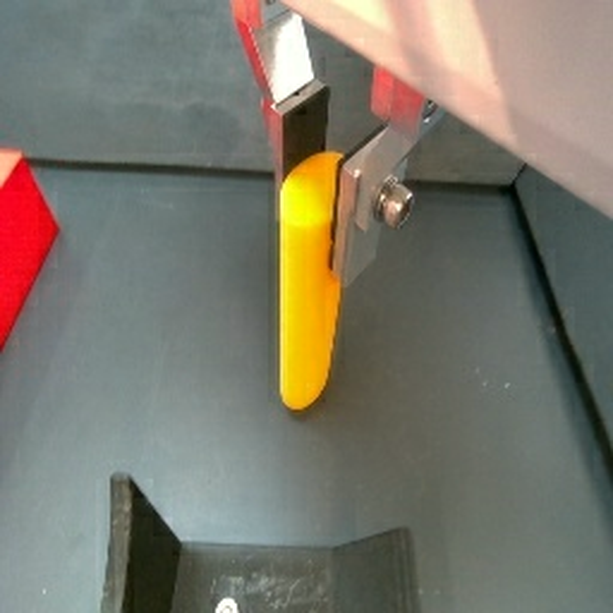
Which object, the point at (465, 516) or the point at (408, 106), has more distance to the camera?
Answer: point at (465, 516)
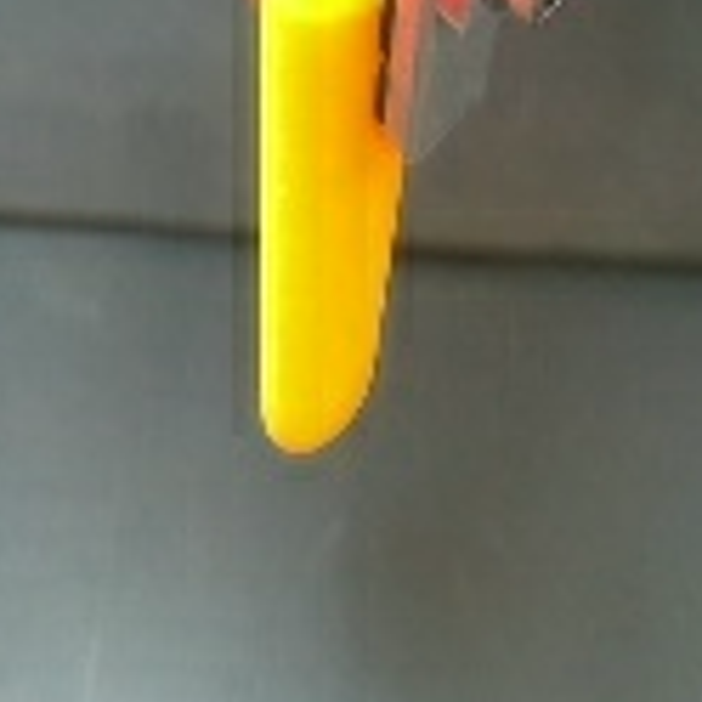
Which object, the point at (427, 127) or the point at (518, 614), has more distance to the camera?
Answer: point at (518, 614)
